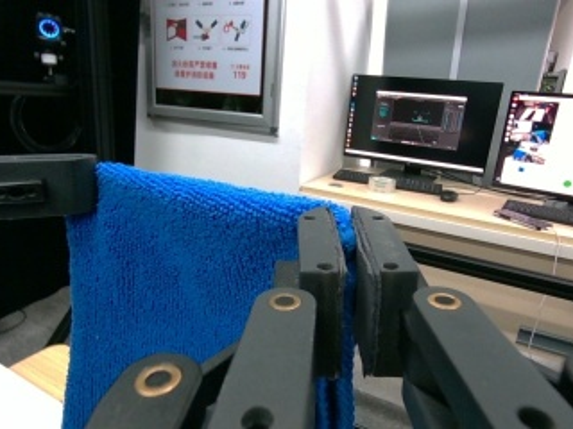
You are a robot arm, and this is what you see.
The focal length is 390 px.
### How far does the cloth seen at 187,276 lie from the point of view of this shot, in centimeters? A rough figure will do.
approx. 16 cm

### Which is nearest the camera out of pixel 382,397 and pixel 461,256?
pixel 461,256

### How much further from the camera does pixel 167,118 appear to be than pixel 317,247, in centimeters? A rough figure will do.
approx. 161 cm

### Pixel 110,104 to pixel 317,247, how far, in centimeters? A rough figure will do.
approx. 161 cm

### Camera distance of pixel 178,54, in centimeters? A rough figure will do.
approx. 157 cm

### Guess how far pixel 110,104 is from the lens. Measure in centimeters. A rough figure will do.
approx. 149 cm

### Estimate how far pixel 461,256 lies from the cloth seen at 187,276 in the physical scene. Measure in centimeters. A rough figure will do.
approx. 91 cm

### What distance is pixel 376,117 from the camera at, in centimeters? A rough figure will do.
approx. 170 cm

